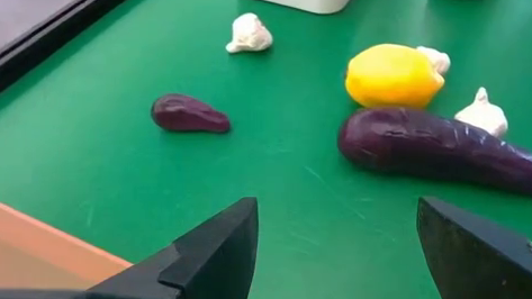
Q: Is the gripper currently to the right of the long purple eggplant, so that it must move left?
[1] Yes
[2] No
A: 2
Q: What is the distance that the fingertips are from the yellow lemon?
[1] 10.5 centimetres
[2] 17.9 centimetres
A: 2
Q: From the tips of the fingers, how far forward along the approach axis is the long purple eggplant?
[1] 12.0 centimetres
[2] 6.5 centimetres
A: 1
